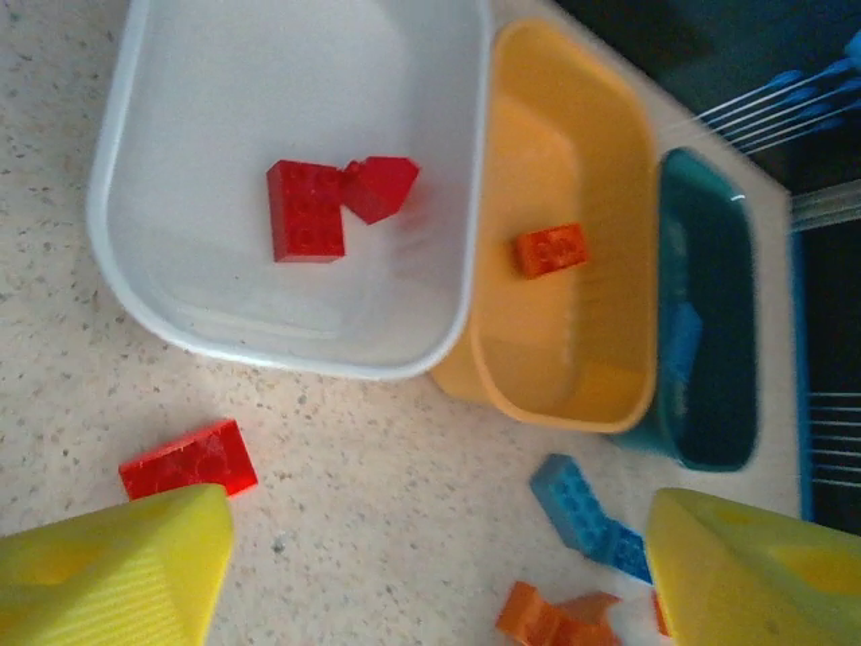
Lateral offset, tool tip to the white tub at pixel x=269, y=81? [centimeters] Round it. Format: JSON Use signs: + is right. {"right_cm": -9}
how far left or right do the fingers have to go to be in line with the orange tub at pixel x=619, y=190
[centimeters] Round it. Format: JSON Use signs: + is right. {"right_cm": 13}
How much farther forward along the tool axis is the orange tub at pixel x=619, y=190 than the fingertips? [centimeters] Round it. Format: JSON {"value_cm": 33}
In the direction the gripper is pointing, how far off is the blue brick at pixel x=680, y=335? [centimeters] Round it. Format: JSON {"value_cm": 33}
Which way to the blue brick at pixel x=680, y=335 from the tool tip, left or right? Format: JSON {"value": "right"}
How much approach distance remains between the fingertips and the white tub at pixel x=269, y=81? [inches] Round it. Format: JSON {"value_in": 9}
